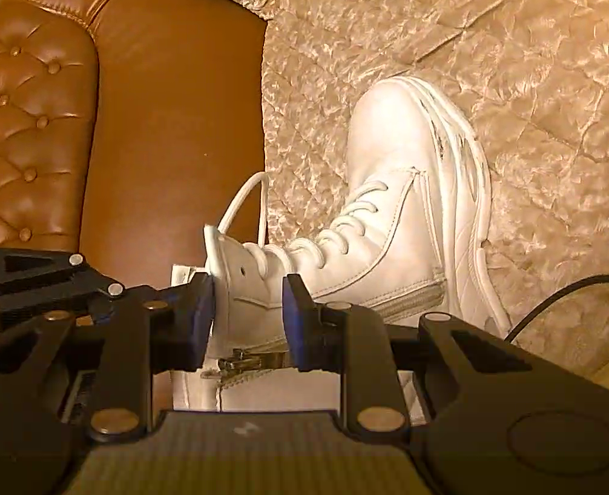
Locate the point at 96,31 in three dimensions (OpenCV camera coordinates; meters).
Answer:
(-0.355, -0.371, 0.660)

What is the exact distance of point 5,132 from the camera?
2.003ft

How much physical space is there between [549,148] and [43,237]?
2.111 ft

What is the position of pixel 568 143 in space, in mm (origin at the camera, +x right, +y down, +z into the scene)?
(170, -61, 248)

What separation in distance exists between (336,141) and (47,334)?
1.418 ft

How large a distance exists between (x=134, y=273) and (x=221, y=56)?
0.357m

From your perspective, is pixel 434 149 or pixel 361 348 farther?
pixel 434 149

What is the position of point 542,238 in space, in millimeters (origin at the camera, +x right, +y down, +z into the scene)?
(155, -2, 267)

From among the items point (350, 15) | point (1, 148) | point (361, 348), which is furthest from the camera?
point (1, 148)

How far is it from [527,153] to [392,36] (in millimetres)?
196

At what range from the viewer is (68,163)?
2.032ft

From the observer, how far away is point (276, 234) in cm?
59.0

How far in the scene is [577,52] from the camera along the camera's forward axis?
9.26 inches

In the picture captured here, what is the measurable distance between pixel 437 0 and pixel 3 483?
1.367ft

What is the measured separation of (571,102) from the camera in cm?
24.3

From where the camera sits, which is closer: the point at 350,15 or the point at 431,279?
the point at 431,279

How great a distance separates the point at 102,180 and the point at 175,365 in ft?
2.005

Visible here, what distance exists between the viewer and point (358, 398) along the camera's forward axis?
0.069 metres

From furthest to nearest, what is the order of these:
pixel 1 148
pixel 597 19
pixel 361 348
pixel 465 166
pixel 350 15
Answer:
pixel 1 148
pixel 350 15
pixel 465 166
pixel 597 19
pixel 361 348

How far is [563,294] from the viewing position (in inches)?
9.84

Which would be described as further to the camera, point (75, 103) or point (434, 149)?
point (75, 103)

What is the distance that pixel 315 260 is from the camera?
240 millimetres

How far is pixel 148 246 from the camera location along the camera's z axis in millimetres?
602
